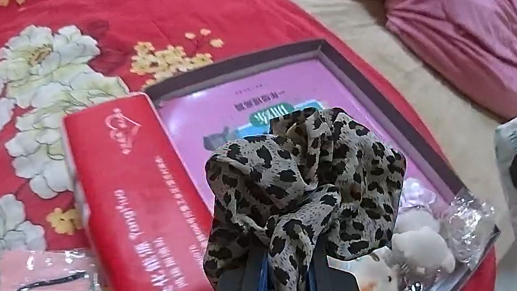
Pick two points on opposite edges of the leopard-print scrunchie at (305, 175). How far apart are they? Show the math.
Actual size ≈ 6.0 cm
Edge pixels: (205, 170), (350, 260)
Size in the image = √((350 - 205)² + (260 - 170)²) = 171 px
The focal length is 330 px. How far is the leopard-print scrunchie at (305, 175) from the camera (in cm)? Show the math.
Depth = focal length · actual size / size in the image = 330 · 6.0 / 171 = 11.6 cm
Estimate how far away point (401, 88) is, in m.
0.417
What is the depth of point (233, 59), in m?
0.333
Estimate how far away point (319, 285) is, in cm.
9.0
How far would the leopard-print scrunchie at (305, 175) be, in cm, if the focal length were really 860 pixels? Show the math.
Depth = focal length · actual size / size in the image = 860 · 6.0 / 171 = 30.2 cm
